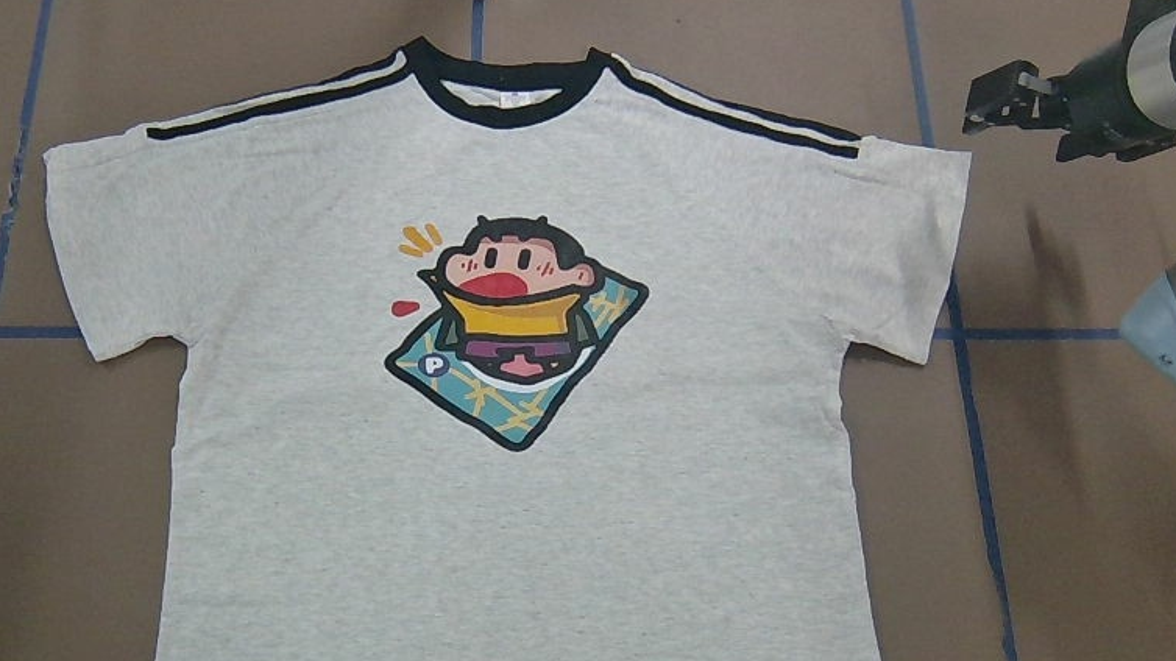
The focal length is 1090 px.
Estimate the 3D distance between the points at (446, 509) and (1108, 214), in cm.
62.8
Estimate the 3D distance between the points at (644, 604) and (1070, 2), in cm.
72.3
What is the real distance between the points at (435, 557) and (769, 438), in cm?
27.9
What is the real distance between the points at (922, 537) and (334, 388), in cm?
47.4
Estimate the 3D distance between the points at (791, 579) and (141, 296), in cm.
56.8
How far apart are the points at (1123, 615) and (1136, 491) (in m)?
0.10
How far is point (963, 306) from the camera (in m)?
0.91
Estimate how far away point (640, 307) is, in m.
0.91
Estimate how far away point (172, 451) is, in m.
0.86
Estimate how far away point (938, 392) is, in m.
0.89
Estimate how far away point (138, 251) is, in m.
0.92
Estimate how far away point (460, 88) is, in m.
0.98
